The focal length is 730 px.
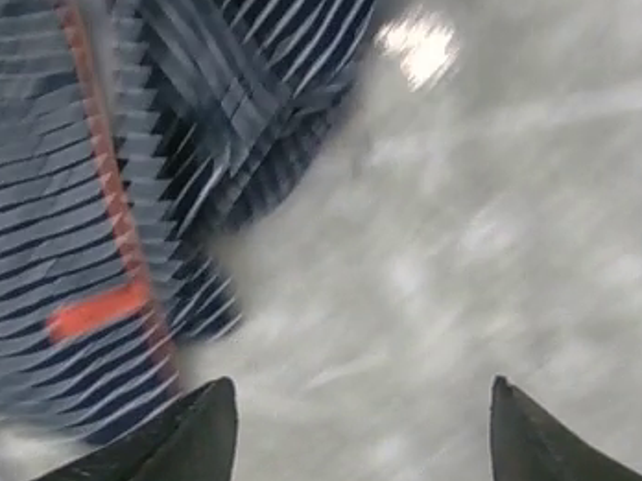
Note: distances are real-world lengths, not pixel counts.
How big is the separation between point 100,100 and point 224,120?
1.51 inches

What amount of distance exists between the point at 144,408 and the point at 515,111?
6.80 inches

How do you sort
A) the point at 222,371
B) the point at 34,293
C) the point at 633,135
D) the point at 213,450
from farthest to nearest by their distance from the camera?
the point at 222,371 > the point at 633,135 > the point at 34,293 > the point at 213,450

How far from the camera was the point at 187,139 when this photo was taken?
245 mm

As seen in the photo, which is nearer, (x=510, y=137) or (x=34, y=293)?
(x=34, y=293)

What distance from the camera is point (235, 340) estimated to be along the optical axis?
0.28 meters

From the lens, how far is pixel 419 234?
274 mm

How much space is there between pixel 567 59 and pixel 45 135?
0.596 ft

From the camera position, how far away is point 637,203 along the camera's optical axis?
0.866 feet

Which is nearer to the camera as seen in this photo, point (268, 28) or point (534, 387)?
point (268, 28)

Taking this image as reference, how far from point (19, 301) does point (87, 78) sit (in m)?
0.07

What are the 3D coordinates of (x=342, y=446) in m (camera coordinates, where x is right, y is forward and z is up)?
(0.008, 0.279, -0.081)

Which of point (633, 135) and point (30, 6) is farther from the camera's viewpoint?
point (633, 135)

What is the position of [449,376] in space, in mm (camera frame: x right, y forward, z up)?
(49, 273, -53)

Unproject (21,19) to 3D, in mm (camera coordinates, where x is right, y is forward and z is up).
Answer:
(-93, 242, 69)

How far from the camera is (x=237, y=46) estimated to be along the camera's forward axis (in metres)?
0.24

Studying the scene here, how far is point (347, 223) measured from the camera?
277 mm

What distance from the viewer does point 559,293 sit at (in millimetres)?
268

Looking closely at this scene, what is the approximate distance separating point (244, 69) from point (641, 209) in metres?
0.15

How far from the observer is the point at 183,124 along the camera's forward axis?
24.3 cm

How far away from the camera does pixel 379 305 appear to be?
276 mm

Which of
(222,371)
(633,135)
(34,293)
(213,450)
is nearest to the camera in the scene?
(213,450)

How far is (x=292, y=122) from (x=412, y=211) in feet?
0.18
